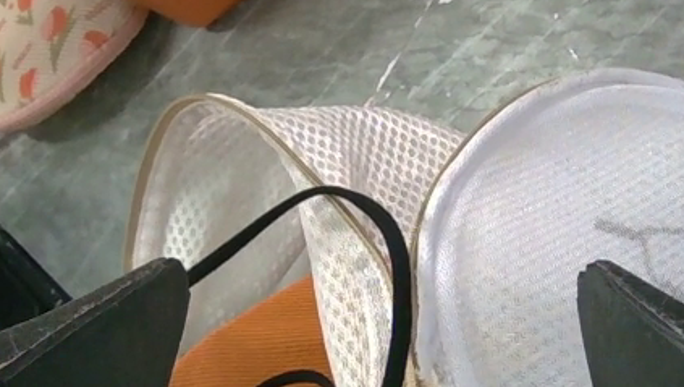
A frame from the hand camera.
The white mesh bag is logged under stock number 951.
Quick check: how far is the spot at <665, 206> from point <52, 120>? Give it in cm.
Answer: 47.0 cm.
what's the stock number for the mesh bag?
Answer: stock number 951
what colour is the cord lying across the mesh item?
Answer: Black
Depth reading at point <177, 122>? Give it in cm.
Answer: 26.9 cm.
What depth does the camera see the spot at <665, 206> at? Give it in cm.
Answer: 21.2 cm.
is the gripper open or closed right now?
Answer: The gripper is open.
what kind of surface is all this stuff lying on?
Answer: grey-green marbled surface
